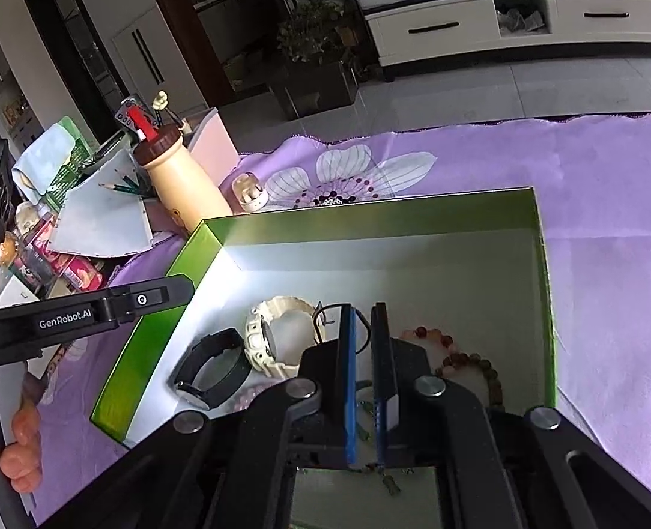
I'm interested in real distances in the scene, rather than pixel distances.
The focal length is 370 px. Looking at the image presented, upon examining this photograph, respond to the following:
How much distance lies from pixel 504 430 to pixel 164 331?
27.3cm

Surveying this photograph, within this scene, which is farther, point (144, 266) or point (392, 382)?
point (144, 266)

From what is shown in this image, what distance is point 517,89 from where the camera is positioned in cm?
122.5

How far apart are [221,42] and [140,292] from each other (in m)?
3.146

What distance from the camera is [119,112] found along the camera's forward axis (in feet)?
1.650

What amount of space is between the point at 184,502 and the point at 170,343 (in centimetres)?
25.5

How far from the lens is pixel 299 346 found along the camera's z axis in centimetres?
28.0

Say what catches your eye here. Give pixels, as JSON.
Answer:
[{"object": "watches", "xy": [275, 335]}]

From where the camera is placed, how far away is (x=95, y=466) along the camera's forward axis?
0.867ft

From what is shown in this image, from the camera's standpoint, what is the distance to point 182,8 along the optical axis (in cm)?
203.2

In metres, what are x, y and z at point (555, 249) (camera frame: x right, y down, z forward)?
(0.175, -0.007, 0.244)

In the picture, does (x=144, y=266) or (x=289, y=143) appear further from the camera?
(x=289, y=143)

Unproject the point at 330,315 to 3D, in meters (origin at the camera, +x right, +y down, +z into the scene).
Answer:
(0.003, 0.040, 0.289)

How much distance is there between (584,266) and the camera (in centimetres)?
22.3

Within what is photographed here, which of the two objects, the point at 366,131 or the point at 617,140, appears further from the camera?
the point at 366,131

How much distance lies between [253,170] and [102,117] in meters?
3.729

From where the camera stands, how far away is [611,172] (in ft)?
0.863

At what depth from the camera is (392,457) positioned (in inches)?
2.77
